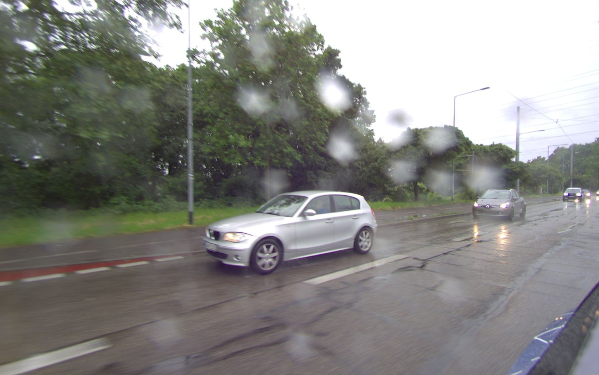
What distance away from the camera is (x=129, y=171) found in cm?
1560

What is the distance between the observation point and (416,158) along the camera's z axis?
70.7ft

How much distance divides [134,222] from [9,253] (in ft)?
11.9

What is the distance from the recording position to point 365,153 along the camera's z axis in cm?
2609

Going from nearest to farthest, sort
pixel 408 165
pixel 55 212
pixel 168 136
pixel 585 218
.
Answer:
pixel 55 212, pixel 585 218, pixel 168 136, pixel 408 165

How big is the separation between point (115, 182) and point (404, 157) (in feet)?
58.2

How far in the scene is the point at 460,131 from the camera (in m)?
21.2

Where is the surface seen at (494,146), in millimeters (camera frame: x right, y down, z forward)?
(18215, -3337, 28320)

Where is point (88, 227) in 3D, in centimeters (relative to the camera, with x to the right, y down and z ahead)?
(-600, 121, 899)

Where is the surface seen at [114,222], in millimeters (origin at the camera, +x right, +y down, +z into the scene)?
(-5901, 1215, 10069)

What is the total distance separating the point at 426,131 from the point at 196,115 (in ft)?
53.9

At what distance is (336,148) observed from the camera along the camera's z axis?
2377 cm

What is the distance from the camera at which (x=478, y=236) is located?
942 cm

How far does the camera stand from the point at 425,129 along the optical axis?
2407 centimetres

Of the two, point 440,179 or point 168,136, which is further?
point 440,179

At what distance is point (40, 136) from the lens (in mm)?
21800

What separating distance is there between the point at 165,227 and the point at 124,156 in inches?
315

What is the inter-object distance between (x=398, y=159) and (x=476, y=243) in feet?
47.4

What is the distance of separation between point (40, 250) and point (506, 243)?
11.4m

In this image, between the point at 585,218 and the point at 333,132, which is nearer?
the point at 585,218

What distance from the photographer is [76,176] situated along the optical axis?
14.6 meters

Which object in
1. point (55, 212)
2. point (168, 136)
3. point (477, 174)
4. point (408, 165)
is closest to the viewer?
point (55, 212)

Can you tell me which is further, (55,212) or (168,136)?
(168,136)
